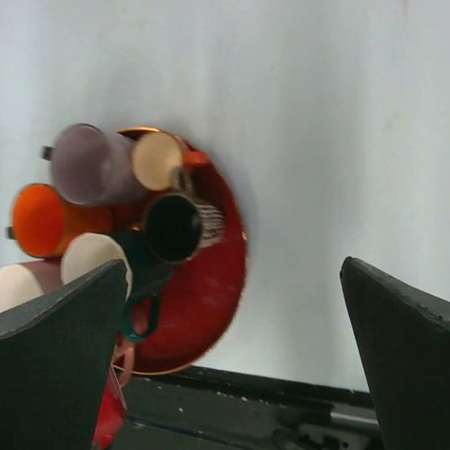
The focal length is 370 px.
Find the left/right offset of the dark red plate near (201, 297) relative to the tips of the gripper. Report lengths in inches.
Left: 1.6 in
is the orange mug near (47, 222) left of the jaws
Yes
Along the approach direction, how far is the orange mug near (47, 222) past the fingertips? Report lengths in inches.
8.1 in
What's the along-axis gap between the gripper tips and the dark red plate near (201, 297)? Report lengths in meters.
0.133 m
